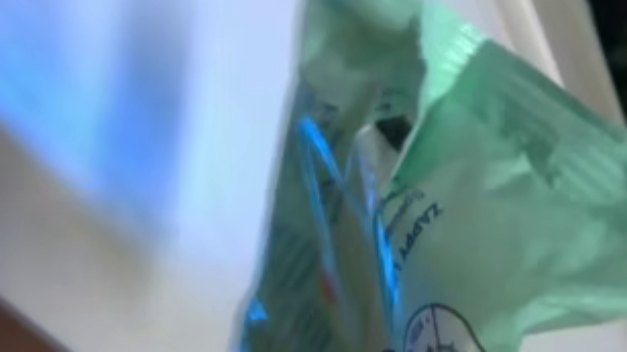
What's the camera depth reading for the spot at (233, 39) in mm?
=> 271 mm
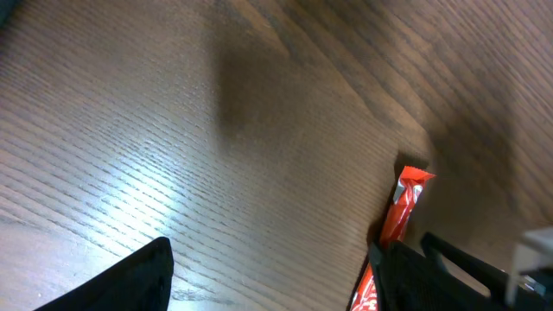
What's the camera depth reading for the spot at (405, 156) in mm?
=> 230 mm
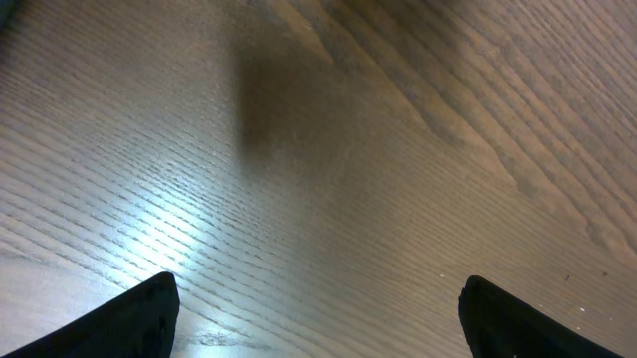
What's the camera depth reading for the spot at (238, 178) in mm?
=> 196 mm
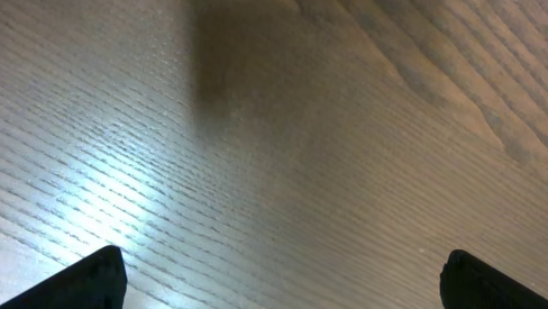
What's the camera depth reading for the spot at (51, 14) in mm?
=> 173 mm
